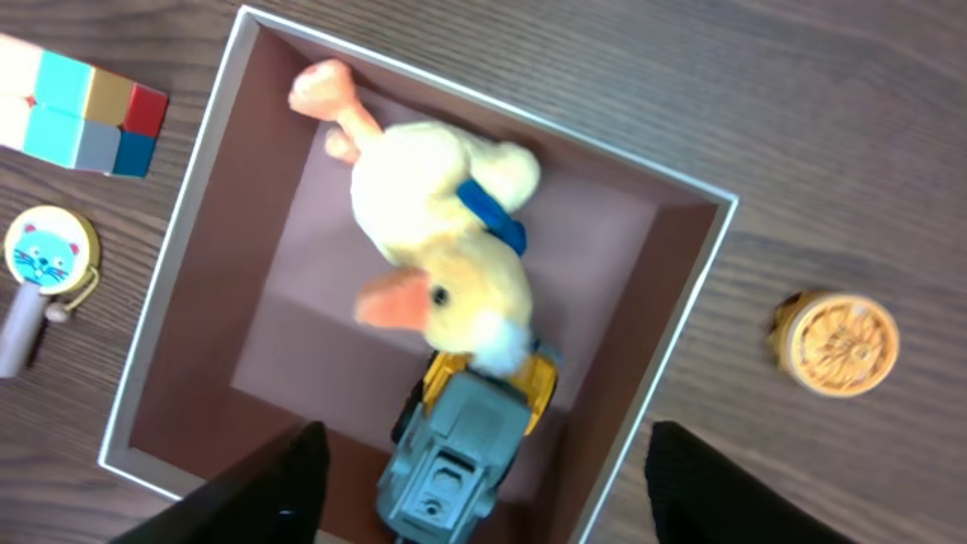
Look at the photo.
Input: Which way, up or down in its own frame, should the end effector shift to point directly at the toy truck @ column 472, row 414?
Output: For pointing at the toy truck @ column 472, row 414, the required vertical shift in the gripper's frame is down.
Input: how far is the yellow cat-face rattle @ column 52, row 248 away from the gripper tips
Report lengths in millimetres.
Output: I'd put it at 307 millimetres.
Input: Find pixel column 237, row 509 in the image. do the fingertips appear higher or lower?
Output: The fingertips are higher in the image.
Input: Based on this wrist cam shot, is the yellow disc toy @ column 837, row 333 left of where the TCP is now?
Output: no
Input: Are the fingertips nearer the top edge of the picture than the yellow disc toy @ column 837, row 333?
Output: No.
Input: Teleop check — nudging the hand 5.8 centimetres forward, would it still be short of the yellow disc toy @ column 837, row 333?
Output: yes
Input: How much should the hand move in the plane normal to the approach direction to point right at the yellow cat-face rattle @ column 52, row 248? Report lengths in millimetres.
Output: The gripper should go 244 millimetres left and 33 millimetres down.
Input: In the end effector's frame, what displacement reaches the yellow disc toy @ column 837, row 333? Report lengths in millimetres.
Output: In the end effector's own frame, reaching the yellow disc toy @ column 837, row 333 takes a move of 174 millimetres right, 56 millimetres down and 133 millimetres forward.
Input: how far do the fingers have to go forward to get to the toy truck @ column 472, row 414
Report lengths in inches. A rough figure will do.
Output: Around 4 inches to go.
